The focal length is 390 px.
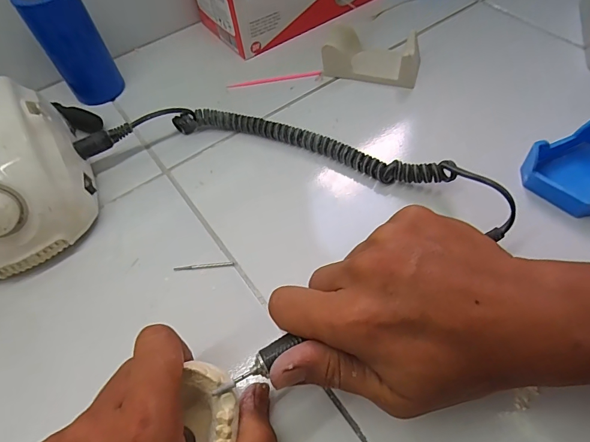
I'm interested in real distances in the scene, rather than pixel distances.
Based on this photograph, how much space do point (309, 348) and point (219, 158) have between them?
20.4cm

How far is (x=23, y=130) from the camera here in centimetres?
28.0

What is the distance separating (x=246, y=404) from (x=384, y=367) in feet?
0.27

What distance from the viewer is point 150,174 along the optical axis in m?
0.34

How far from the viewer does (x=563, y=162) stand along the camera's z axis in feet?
0.98

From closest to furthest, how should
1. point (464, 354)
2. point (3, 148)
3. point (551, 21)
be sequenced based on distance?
point (464, 354) < point (3, 148) < point (551, 21)

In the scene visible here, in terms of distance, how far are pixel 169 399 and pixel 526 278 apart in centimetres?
18.3

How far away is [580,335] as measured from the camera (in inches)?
6.81

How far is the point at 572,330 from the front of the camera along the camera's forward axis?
0.571ft

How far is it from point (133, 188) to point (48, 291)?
101 mm

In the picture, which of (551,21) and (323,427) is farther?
(551,21)

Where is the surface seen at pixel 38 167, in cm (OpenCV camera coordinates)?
(-17.6, -3.6, 27.6)

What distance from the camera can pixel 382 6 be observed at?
1.446ft

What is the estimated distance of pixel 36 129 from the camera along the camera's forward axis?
0.29 metres

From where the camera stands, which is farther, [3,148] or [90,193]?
[90,193]

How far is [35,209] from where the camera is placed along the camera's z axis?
0.28 metres

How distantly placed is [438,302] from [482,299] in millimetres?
22

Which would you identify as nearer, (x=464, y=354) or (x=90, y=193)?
(x=464, y=354)

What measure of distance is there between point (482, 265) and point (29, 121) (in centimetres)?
31.4

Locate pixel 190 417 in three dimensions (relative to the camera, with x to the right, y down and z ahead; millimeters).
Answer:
(-58, 110, 221)

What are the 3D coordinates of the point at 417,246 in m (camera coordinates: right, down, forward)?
(0.063, 0.013, 0.198)

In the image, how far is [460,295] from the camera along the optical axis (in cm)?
18.3

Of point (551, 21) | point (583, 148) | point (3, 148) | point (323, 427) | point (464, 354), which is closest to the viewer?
point (464, 354)
